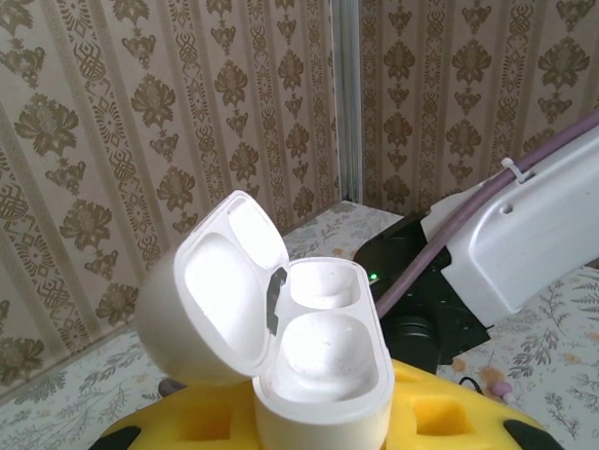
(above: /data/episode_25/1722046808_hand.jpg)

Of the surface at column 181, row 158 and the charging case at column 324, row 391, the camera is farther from the surface at column 181, row 158.
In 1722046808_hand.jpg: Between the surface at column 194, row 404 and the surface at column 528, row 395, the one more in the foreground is the surface at column 194, row 404.
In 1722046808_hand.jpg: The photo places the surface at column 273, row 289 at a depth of 0.080 m.
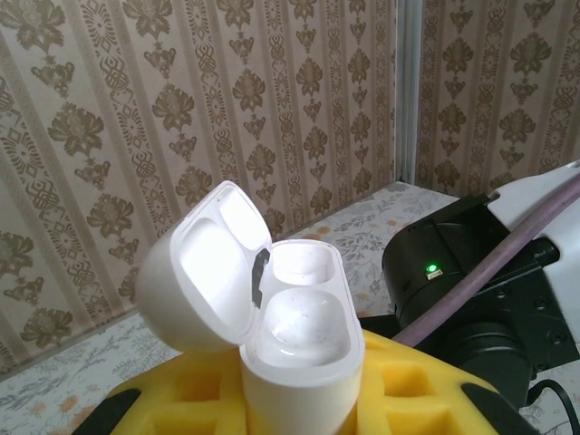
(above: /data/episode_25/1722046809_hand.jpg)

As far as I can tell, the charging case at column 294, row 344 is 0.062 m from the camera.
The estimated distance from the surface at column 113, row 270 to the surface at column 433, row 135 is 0.763 m.
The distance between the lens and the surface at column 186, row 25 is 0.531 m.
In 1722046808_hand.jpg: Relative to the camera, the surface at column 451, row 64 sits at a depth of 0.702 m.
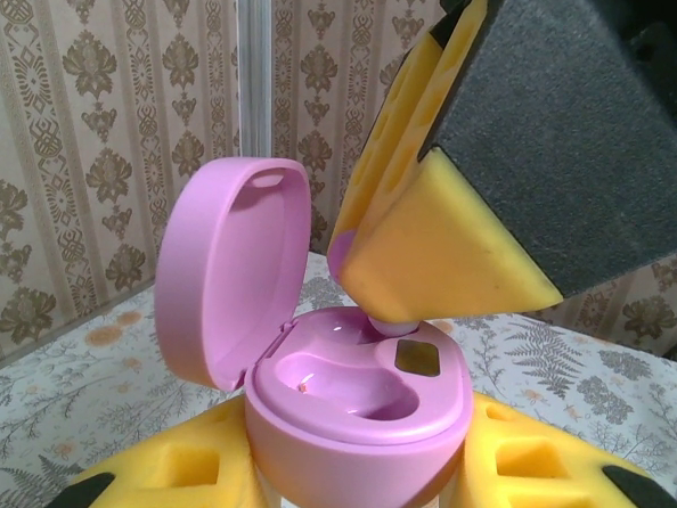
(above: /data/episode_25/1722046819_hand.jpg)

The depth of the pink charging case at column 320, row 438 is 0.061 m.
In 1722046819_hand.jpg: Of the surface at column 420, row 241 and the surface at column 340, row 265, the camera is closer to the surface at column 420, row 241.
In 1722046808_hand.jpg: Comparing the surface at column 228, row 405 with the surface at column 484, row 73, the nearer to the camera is the surface at column 228, row 405.
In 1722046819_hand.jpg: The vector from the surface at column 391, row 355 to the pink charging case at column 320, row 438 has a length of 0.027 m.
